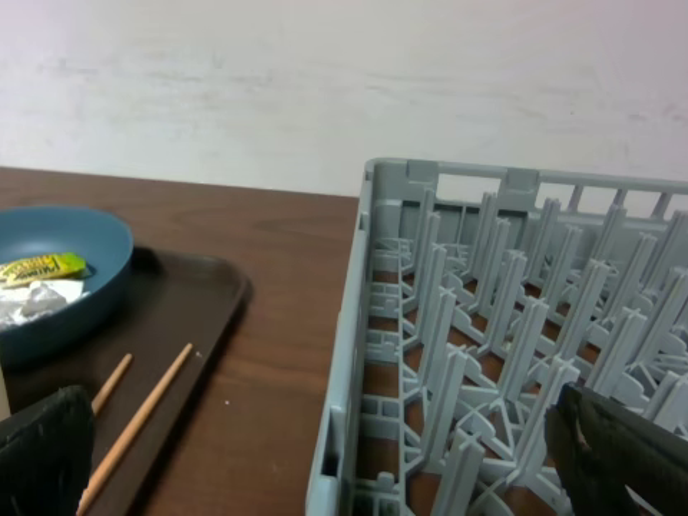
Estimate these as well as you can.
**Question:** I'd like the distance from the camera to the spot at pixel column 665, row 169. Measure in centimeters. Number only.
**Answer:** 56.4

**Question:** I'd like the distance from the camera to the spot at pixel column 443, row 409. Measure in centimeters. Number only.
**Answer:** 25.2

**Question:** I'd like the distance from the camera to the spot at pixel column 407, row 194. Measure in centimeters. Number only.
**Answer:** 45.4

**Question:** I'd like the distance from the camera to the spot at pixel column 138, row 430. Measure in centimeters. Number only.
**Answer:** 28.2

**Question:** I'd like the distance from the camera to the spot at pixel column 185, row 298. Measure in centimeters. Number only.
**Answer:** 40.4

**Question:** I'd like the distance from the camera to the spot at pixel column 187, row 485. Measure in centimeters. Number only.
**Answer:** 25.9

